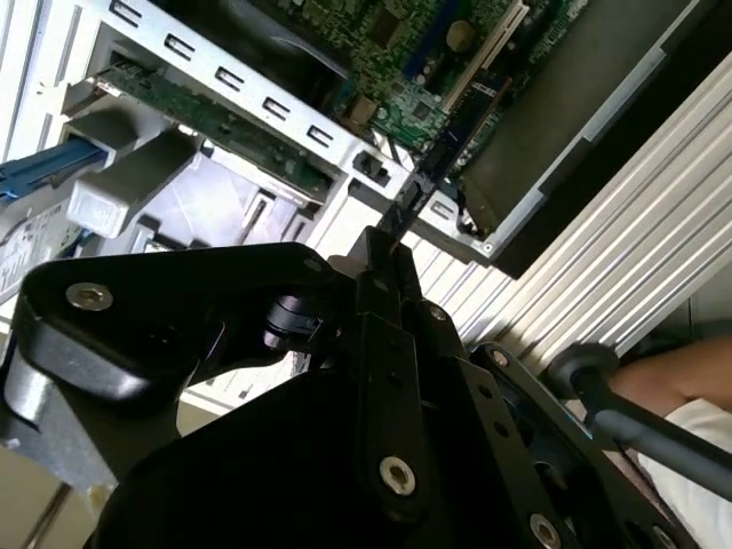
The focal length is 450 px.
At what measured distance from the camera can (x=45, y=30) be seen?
221mm

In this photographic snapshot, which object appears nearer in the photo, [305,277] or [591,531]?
[591,531]

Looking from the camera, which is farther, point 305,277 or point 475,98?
point 475,98

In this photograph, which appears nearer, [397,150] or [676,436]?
[397,150]

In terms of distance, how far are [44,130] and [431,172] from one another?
1.192 feet

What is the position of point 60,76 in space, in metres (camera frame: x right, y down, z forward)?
(-0.159, -0.103, 0.233)

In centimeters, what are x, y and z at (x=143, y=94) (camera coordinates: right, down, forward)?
(-13.9, -11.3, 28.1)

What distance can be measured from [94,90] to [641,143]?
30.1cm

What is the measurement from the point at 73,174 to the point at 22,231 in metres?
0.053

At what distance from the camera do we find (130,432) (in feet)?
0.218

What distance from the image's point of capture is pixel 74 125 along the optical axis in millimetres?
322

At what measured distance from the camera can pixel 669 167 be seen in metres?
0.392

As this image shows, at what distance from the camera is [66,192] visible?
1.036 feet

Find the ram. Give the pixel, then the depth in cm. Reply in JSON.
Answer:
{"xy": [411, 206], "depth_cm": 15.1}

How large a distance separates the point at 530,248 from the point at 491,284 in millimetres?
215

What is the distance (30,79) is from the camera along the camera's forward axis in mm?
343

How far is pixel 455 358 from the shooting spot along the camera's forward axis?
98mm

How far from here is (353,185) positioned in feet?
0.836
